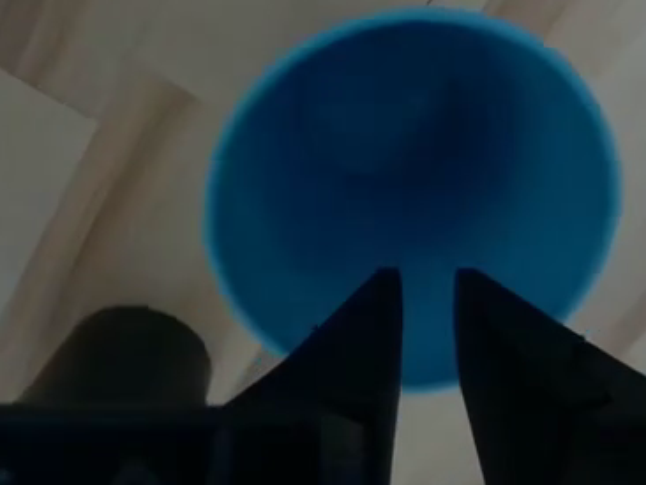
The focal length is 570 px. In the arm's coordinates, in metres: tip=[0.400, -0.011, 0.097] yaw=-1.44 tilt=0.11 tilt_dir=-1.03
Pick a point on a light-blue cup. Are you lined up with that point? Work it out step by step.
Light-blue cup: pixel (415, 157)
Going straight down, the gripper lands at: (378, 172)
Offset right in the image ≈ 0.013 m
Offset up in the image ≈ 0.005 m
Image right, in the arm's axes = (cos(yaw), sin(yaw)) = (cos(-1.44), sin(-1.44)) = (0.130, -0.991)
Image up, in the arm's axes = (-sin(yaw), cos(yaw)) = (0.991, 0.130)
Move = offset right × image right + offset up × image up = 0.013 × (0.130, -0.991) + 0.005 × (0.991, 0.130) = (0.007, -0.012) m
New position = tip + move = (0.400, -0.011) + (0.007, -0.012) = (0.407, -0.023) m
Distance to move = √(0.007² + (-0.012)²) = 0.014 m
Lined up (within 0.02 m)? 0.014 < 0.02, so yes
